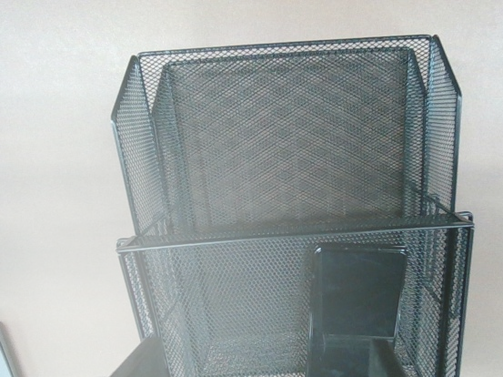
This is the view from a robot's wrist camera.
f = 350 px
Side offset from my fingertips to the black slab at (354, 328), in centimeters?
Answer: right: 6 cm
